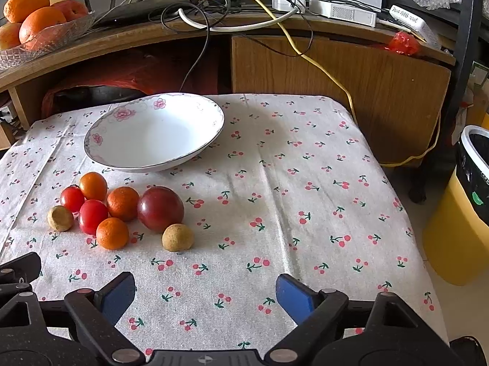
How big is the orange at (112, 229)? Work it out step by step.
Real size ≈ 2.9 cm
Edges: (112, 217), (112, 249)
Size in pixels = 249 − 217 = 32 px
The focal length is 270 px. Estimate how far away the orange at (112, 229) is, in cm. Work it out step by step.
Depth = focal length × real size / size in pixels = 270 × 2.9 / 32 = 24.5 cm
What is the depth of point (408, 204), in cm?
55.3
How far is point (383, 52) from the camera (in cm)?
31.5
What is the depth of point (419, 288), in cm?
16.4
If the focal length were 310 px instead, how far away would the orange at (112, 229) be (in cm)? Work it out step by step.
Depth = focal length × real size / size in pixels = 310 × 2.9 / 32 = 28.1 cm
